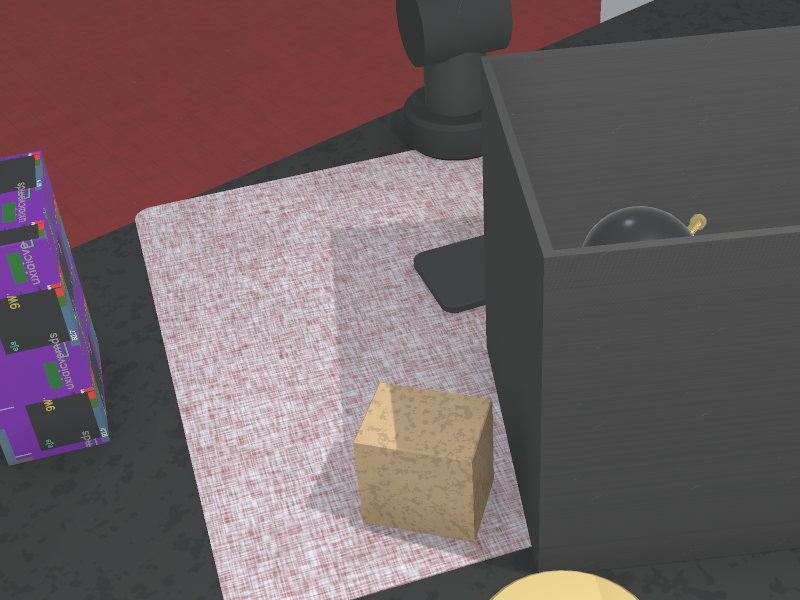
Operator: Ranking point (209, 115) and point (378, 552) by distance from the camera, which comes out farther?
Robot: point (209, 115)
Operator: What's the distance to the box at (425, 461) from the camera position, in m? Digits only.
Robot: 0.624
Operator: How far back from the lens is point (169, 526), in m? Digits only.
Robot: 0.682
Operator: Under 1.7 m from the camera, point (367, 205)?
Robot: yes
